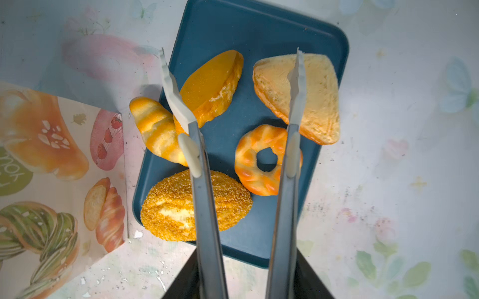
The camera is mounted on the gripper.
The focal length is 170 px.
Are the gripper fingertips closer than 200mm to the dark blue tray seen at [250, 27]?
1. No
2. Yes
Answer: 1.
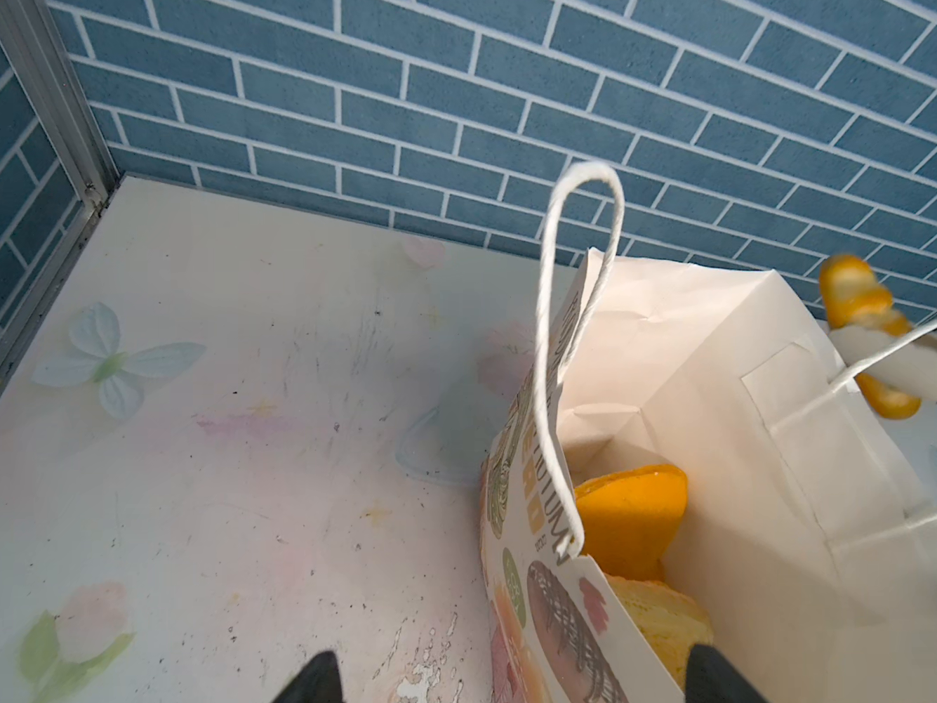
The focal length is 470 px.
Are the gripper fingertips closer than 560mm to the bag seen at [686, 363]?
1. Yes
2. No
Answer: 1.
